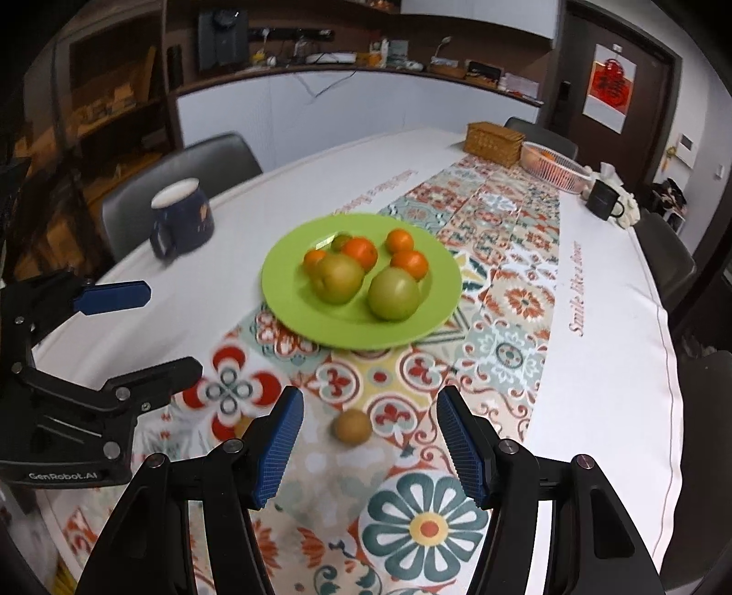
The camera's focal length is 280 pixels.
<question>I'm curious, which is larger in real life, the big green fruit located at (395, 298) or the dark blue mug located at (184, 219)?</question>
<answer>the dark blue mug</answer>
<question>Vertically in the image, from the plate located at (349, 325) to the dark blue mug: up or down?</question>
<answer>up</answer>
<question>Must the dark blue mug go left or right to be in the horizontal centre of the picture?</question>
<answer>right</answer>
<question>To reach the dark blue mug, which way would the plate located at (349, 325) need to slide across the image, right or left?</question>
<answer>left</answer>
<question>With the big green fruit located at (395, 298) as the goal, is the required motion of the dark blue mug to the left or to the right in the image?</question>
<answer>right</answer>
